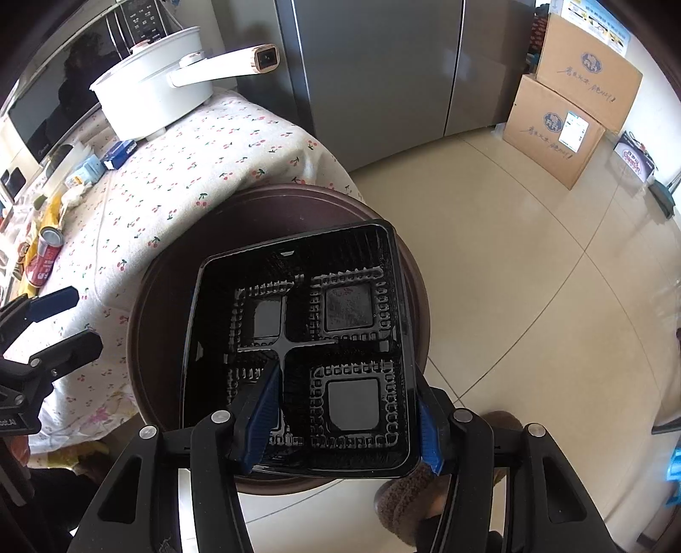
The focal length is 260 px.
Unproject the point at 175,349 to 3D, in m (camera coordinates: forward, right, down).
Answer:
(0.232, -0.175, 0.052)

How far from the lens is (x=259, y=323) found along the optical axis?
14.4 cm

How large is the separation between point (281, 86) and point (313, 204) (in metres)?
0.392

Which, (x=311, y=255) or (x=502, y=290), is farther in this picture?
(x=502, y=290)

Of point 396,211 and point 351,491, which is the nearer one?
point 351,491

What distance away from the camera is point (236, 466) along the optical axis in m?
0.061

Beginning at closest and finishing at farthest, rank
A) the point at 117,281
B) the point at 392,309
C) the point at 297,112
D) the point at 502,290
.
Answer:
the point at 392,309 → the point at 117,281 → the point at 297,112 → the point at 502,290

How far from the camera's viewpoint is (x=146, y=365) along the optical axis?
7.17 inches

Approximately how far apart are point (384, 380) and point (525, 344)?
0.471 meters

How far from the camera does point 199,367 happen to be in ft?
0.404

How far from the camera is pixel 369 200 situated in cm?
57.8

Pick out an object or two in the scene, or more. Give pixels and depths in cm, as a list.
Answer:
- black tray (298, 353): 12.6 cm

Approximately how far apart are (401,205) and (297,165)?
394 mm

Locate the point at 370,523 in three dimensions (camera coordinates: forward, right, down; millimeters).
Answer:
(326, 48, 383)

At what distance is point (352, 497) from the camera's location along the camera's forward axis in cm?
35.0

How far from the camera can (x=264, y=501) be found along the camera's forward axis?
350mm

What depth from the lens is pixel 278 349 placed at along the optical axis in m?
0.126

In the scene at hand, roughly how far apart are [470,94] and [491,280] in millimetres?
551
